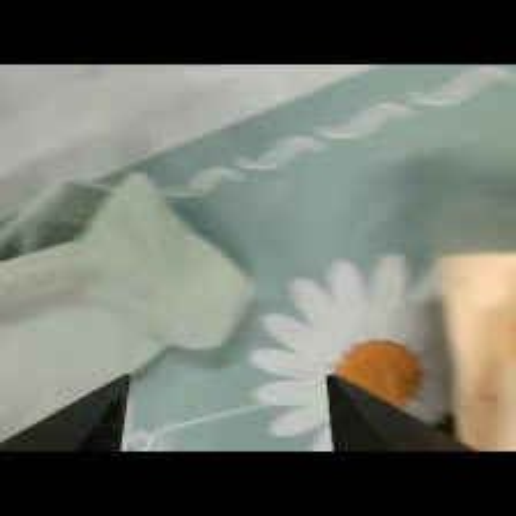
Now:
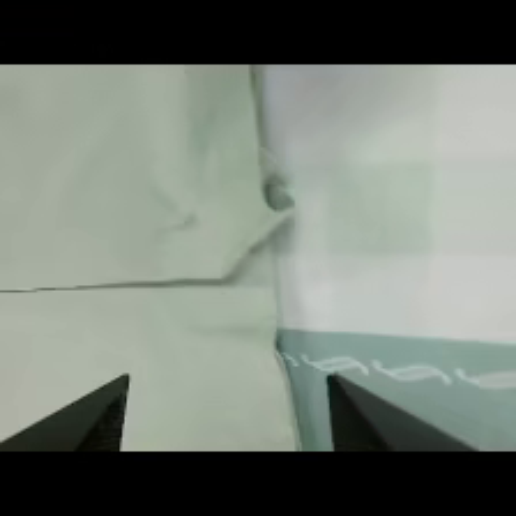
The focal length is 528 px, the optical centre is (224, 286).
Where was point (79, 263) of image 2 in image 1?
out of view
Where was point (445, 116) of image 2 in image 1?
out of view
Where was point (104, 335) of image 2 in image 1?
out of view
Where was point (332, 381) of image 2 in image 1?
on the gripper
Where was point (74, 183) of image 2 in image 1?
out of view
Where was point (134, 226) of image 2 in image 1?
out of view
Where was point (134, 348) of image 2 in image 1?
out of view
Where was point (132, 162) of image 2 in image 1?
out of view
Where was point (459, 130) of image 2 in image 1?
out of view
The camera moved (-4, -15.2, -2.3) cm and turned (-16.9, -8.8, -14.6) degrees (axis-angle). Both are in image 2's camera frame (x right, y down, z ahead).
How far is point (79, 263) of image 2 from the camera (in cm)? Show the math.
In image 1: out of view, so can't triangulate
Estimated depth ~ 32.8 cm
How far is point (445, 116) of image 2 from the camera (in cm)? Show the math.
In image 1: out of view, so can't triangulate
Estimated depth ~ 19.3 cm
